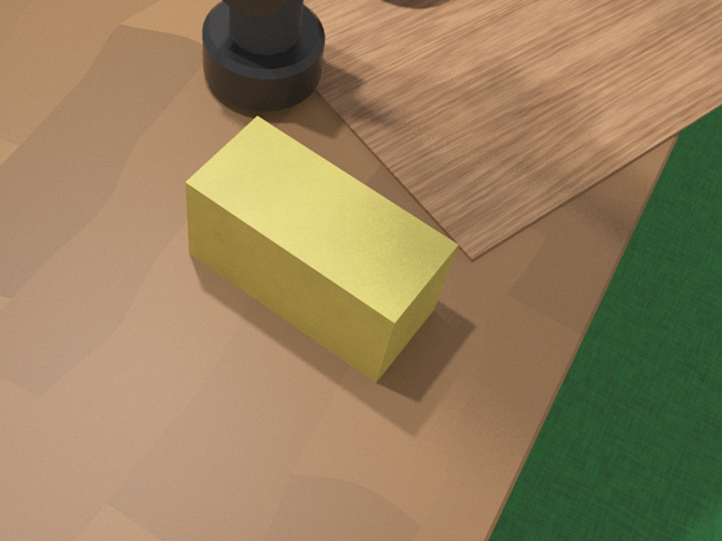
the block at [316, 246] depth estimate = 45 cm
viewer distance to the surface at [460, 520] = 46 cm
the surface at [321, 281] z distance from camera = 45 cm
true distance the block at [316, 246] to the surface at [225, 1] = 15 cm
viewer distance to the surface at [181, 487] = 45 cm
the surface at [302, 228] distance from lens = 46 cm
